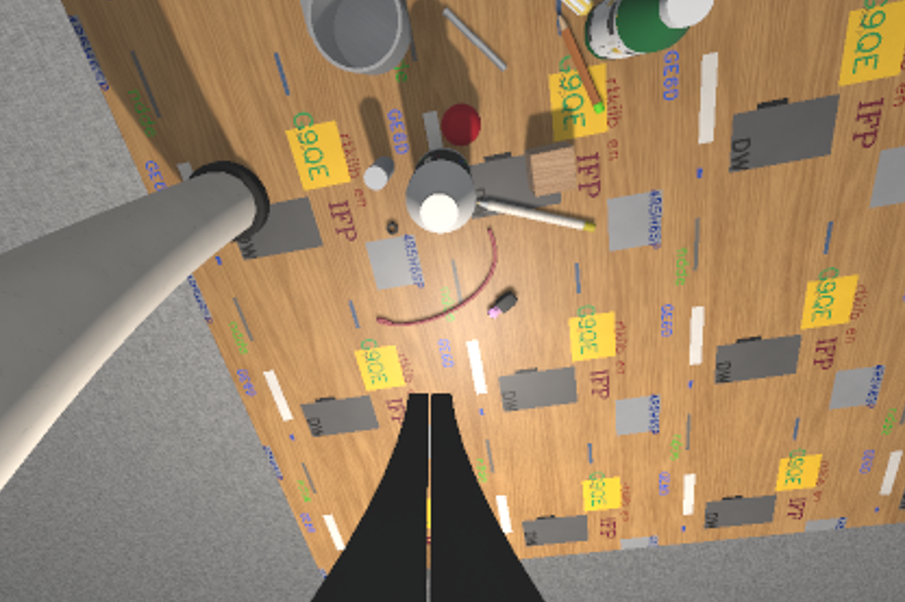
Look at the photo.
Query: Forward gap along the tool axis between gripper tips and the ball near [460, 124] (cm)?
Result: Roughly 36.1 cm.
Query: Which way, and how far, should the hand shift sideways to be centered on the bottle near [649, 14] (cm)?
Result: Around 15.5 cm to the right.
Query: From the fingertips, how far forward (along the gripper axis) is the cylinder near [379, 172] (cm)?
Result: Looks like 33.6 cm.
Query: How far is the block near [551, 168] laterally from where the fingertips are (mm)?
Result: Close to 121 mm to the right.
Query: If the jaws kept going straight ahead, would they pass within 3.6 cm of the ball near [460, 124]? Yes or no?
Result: No.
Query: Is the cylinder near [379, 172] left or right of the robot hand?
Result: I'm going with left.
